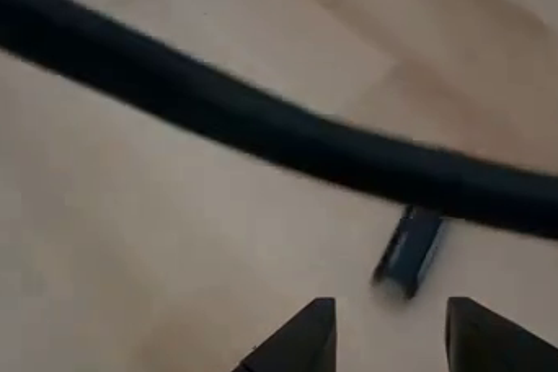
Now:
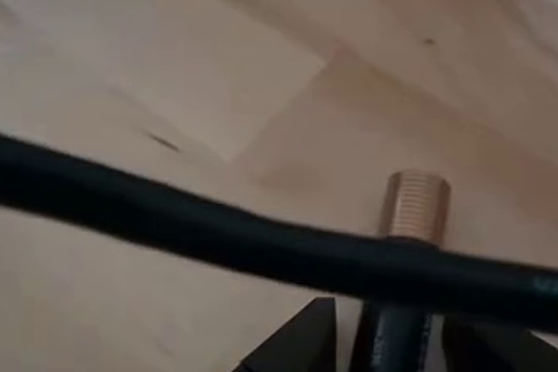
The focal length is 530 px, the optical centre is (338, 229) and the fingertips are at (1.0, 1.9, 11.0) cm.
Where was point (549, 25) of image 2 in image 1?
out of view
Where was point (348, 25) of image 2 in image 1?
[417, 38]
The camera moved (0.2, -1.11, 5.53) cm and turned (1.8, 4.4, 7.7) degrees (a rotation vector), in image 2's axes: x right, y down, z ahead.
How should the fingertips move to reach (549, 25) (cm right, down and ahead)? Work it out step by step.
Same point in image 1: out of view, so can't triangulate
Depth ≈ 14.3 cm
Right of the camera = (x - centre x) × depth / focal length = (549 - 338) × 14.3 / 530 = 5.7 cm
Down from the camera = (y - centre y) × depth / focal length = (25 - 229) × 14.3 / 530 = -5.5 cm
From the fingertips = (right, down, depth) - fingertips = (5.7, -5.5, 14.3) - (1.0, 1.9, 11.0) = (4.7, -7.4, 3.3) cm
If I closed now, would that point be between the fingertips? no
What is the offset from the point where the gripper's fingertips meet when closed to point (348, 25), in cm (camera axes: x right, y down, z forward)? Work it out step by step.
Same point in image 1: (417, 38)
Lens distortion: small
Without the rotation = (417, 38) rotated by (-1.8, -4.4, -7.7) degrees = (351, 52)
Parallax in y = 52 - 25 = 27 px
Pixels from centre = 52 - 229 = -177 px
Depth = (focal length × move down - pixels from centre × move ahead) / parallax = (530 × (-1.11) - (-177) × 5.53) / 27 = (-588.3 - (-978.81)) / 27 = 390.51 / 27 = 14.5 cm
Right of the camera = (x - centre x) × depth / focal length = (348 - 338) × 14.5 / 530 = 0.3 cm
Down from the camera = (y - centre y) × depth / focal length = (25 - 229) × 14.5 / 530 = -5.6 cm
From the fingertips = (right, down, depth) - fingertips = (0.3, -5.6, 14.5) - (1.0, 1.9, 11.0) = (-0.7, -7.5, 3.5) cm
If I closed now, would that point be between the fingertips? no
